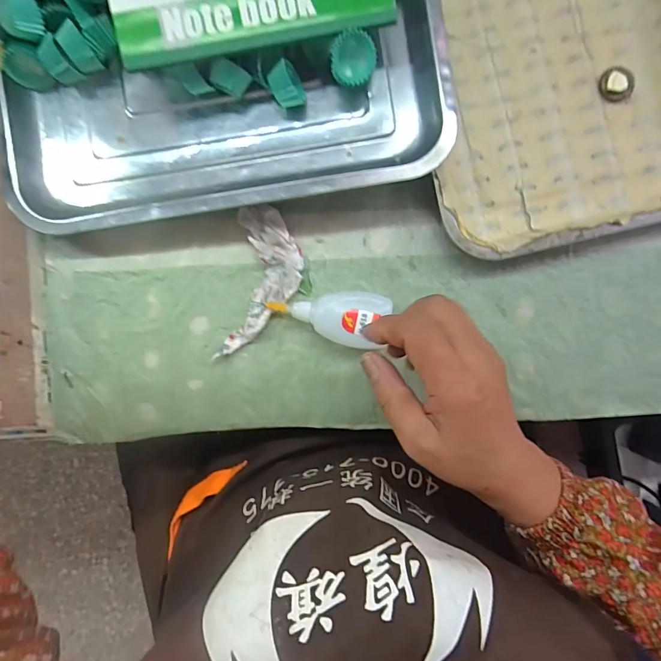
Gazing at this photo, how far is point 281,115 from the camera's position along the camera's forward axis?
1.108 ft

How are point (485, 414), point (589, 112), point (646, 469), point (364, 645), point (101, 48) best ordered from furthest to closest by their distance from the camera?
point (646, 469)
point (589, 112)
point (101, 48)
point (485, 414)
point (364, 645)

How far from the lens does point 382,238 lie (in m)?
0.35

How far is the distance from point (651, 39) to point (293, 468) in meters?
0.47

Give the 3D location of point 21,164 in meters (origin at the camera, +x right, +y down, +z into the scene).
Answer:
(-0.242, -0.130, 0.322)

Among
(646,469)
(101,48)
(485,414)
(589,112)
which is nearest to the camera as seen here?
(485,414)

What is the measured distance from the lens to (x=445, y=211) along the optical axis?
0.33 metres

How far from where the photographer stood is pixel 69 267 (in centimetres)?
34.7

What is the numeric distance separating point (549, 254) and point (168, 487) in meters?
0.43

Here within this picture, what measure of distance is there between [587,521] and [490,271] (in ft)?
0.65

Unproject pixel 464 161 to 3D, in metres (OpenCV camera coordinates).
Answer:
(0.115, -0.144, 0.351)

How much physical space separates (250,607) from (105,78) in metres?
0.40

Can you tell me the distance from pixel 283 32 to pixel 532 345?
31.2 centimetres

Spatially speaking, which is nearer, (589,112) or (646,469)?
(589,112)

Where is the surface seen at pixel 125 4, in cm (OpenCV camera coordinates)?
(-14.2, -22.6, 28.5)

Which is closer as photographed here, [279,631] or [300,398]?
[279,631]

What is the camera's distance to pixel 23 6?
29.7cm

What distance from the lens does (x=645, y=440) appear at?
0.63 meters

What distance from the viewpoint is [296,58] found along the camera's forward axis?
325 mm

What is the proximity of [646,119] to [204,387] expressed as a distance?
0.44 metres

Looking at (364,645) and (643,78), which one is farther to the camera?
(643,78)

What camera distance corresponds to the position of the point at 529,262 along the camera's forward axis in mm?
354

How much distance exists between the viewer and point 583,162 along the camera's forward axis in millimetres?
350
